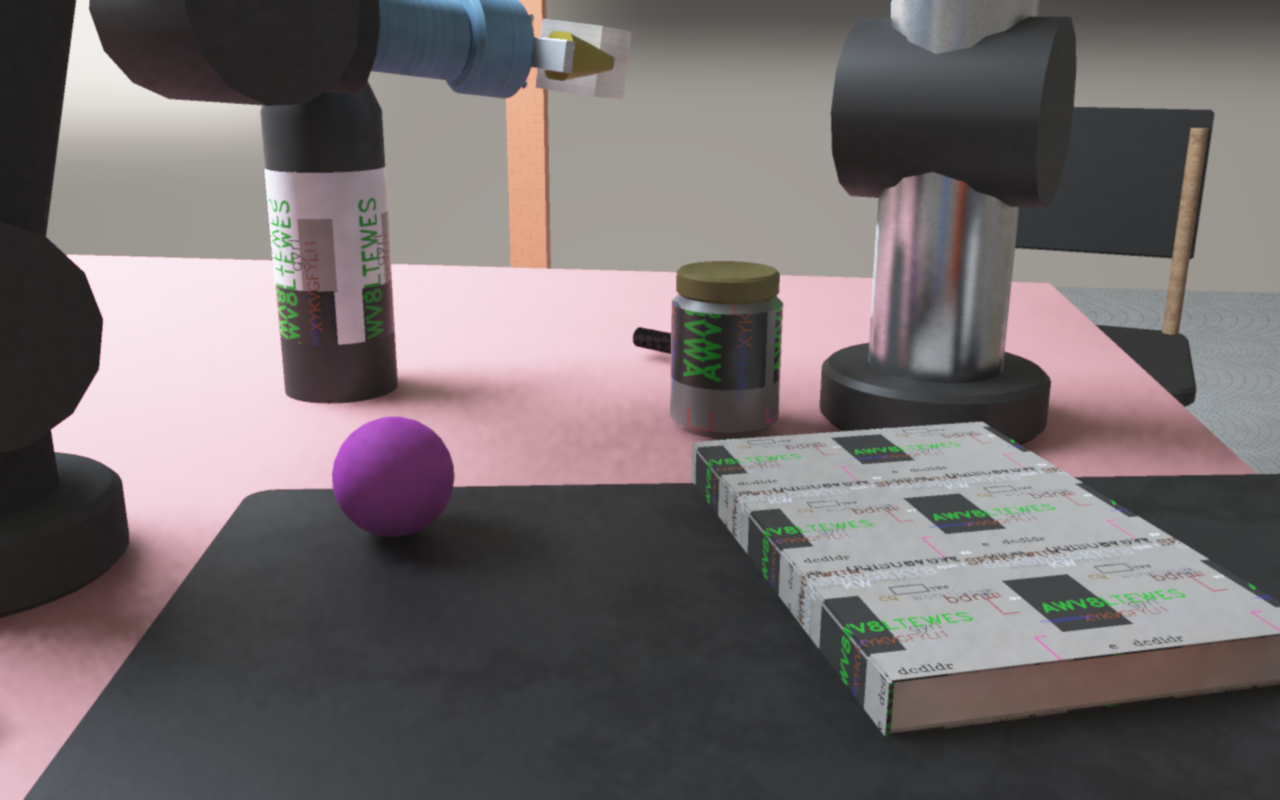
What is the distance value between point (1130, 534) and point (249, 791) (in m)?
0.370

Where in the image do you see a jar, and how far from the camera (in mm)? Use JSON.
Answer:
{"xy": [726, 349], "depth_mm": 673}

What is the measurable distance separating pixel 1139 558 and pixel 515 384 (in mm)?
447

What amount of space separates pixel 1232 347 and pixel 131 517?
3.975 metres

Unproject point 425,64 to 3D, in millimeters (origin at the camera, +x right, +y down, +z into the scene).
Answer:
(-121, -190, 652)

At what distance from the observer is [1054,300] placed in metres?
1.087

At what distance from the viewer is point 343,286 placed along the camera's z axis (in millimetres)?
740

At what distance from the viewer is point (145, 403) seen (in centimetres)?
75.8

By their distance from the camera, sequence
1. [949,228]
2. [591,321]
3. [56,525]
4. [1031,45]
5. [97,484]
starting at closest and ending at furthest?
[56,525] → [97,484] → [1031,45] → [949,228] → [591,321]

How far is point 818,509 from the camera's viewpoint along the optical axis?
0.527 metres

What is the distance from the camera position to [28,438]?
0.472 meters

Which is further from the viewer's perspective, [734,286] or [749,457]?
[734,286]

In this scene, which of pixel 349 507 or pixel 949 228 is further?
pixel 949 228

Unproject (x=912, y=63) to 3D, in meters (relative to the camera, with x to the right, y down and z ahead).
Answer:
(0.152, -0.187, 0.642)

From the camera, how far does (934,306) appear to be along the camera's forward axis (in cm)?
67.6

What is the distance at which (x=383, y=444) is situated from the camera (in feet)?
1.713

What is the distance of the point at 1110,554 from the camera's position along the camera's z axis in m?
0.482

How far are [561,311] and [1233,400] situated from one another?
2843 mm
